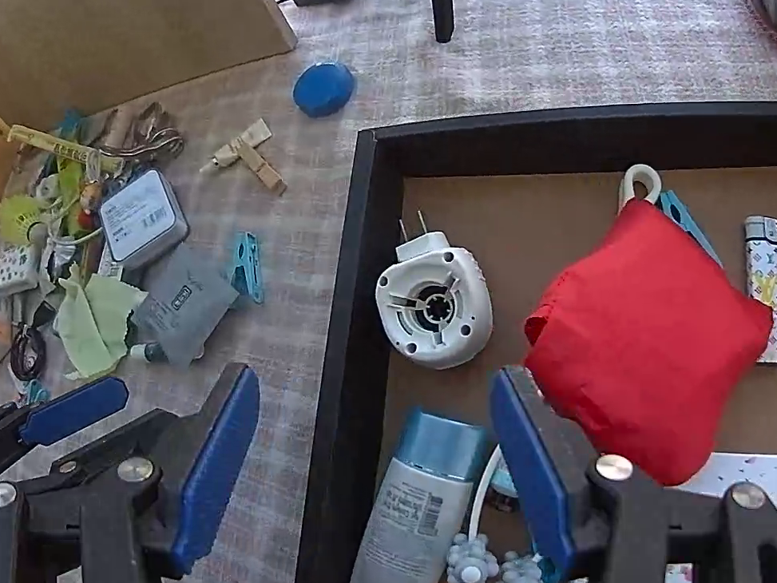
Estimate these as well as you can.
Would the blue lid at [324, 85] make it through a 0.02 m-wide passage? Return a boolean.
False

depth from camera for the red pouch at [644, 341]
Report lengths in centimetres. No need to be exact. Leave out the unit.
18

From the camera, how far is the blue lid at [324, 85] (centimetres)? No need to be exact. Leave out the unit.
37

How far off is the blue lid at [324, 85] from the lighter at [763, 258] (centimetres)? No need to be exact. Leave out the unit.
32

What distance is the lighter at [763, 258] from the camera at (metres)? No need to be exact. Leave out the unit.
0.20

